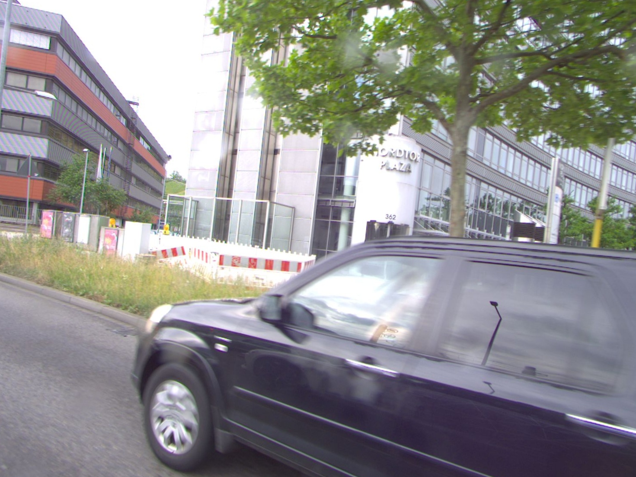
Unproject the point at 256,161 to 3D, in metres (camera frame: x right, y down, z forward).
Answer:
(-3.45, -4.21, 24.43)

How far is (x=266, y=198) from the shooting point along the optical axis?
24.9 meters

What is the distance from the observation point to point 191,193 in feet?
87.8

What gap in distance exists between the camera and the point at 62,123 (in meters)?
46.3

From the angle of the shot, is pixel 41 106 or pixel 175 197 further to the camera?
pixel 41 106

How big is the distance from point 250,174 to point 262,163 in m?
0.91

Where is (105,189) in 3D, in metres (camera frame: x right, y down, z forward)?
(-21.55, -4.75, 44.25)

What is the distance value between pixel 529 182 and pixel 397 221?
70.0 feet

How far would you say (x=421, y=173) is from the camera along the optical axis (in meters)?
24.1

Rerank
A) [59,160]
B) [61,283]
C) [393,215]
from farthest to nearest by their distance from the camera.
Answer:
[59,160], [393,215], [61,283]

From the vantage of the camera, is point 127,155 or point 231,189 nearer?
point 231,189

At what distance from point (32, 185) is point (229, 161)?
27831 millimetres

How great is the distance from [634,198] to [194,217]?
2013 inches

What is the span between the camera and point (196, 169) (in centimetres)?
2661

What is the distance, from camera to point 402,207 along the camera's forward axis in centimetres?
2050

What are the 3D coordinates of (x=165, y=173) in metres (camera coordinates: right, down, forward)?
(-17.55, -7.25, 50.25)

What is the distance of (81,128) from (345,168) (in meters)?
38.2

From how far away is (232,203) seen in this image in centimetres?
2494

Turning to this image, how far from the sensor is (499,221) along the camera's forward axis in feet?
107

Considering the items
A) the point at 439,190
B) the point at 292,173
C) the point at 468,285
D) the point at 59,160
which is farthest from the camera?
the point at 59,160

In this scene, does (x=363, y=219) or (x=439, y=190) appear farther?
(x=439, y=190)

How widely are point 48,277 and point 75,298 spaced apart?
167 cm

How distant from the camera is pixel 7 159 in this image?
1811 inches
